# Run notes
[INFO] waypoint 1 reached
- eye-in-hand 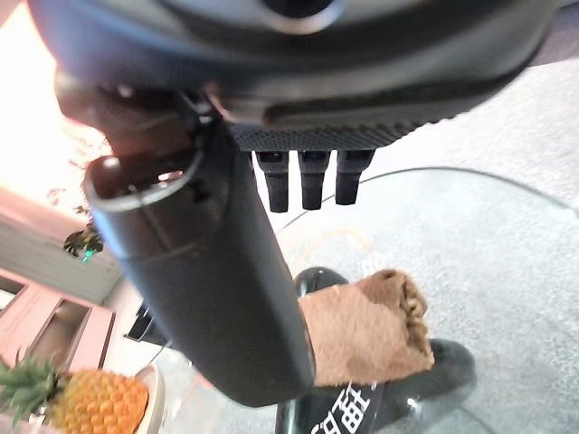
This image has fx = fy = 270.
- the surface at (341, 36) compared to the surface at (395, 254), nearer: surface at (341, 36)
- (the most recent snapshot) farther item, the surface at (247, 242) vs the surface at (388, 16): surface at (247, 242)
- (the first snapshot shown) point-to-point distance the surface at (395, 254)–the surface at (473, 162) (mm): 275
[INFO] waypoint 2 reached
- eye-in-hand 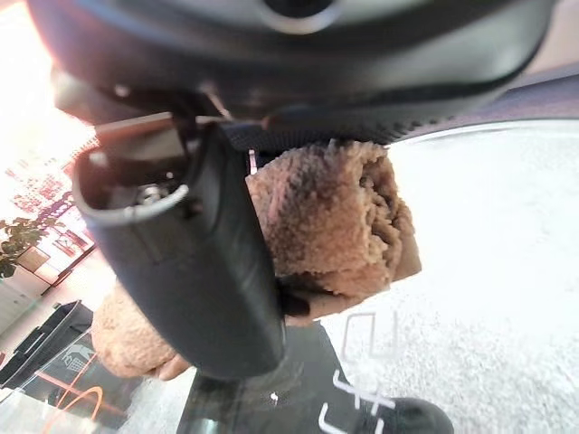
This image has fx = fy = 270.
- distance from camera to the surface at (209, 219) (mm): 55
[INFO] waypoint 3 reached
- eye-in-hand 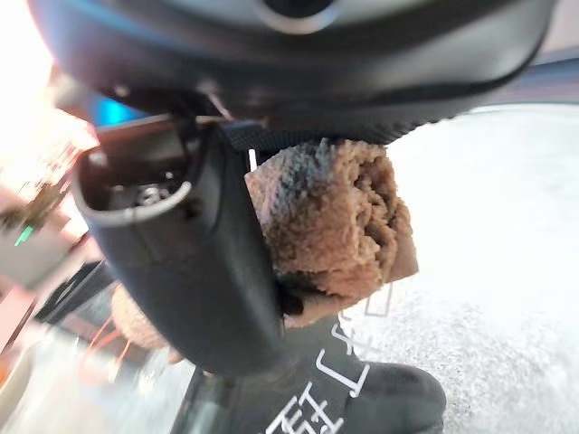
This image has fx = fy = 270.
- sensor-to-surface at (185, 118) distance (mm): 54
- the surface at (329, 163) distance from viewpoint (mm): 69
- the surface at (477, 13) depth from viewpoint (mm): 41
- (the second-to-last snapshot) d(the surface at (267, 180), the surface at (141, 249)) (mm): 43
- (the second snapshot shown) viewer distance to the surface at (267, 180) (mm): 86
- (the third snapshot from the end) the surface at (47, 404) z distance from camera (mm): 343
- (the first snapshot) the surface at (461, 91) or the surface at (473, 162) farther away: surface at (473, 162)
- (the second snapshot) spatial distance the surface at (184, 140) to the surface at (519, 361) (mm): 446
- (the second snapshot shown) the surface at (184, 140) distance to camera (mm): 54
